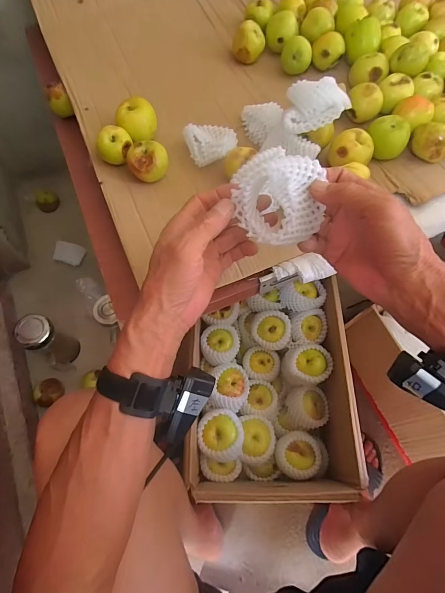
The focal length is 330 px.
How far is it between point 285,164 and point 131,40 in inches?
23.74

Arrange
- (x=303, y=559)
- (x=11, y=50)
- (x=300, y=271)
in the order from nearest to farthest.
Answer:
(x=300, y=271), (x=303, y=559), (x=11, y=50)

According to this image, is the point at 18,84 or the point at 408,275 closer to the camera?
the point at 408,275

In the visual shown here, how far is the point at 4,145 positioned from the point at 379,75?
961mm

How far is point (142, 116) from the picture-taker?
19.87 inches

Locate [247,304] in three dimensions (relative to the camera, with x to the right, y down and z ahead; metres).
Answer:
(0.054, 0.017, 0.706)

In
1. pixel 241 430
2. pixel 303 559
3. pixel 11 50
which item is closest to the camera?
pixel 241 430

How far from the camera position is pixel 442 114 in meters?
0.531

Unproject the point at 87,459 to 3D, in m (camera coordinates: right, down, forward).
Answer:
(-0.113, 0.136, 0.280)

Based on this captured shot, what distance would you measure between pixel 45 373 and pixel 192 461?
511mm

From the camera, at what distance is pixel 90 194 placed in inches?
21.50

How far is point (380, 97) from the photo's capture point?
0.532 m

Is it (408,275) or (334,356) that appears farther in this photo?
(334,356)

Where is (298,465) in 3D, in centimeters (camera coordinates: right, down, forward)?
(13.7, 30.3, 60.1)

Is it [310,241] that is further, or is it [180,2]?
[180,2]

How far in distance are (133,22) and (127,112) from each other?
1.154ft

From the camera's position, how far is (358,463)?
522mm

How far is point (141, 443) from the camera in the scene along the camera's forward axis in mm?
298

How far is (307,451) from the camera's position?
0.613m

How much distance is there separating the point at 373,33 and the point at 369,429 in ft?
2.647

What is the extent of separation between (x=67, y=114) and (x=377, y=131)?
531 mm

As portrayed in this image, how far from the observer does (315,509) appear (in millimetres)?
682

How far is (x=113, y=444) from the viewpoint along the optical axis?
0.285 meters
